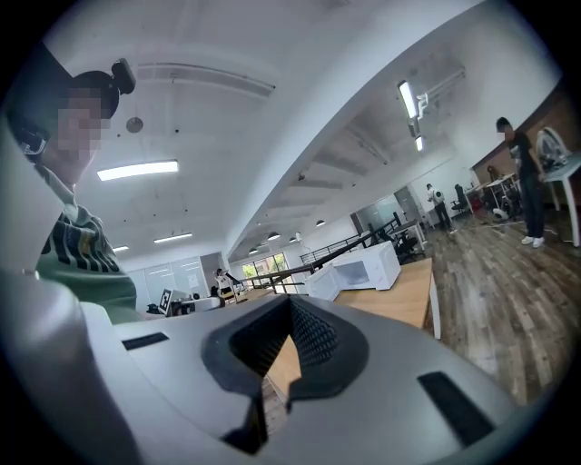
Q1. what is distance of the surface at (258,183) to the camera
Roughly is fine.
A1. Maybe 224 centimeters.

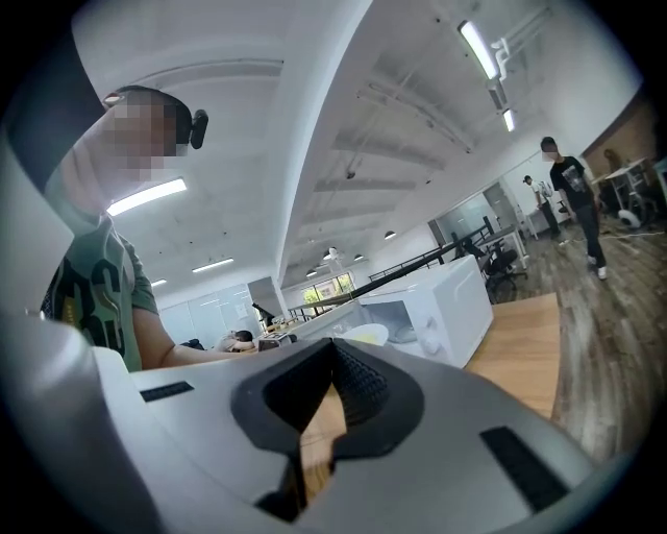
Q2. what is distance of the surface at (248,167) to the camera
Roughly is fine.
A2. Maybe 242 centimeters.

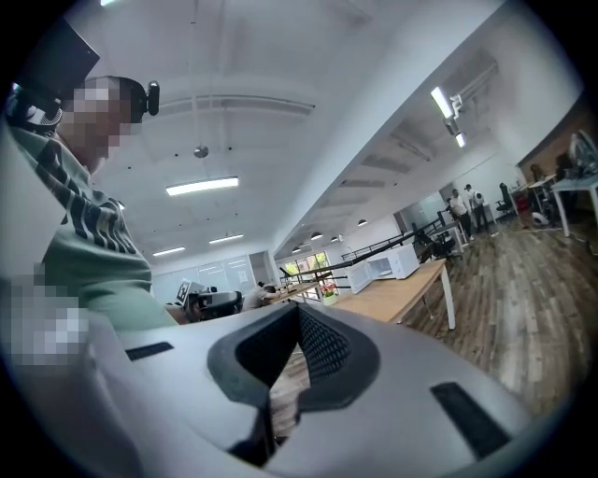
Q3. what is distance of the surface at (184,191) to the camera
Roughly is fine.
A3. Maybe 188 centimeters.

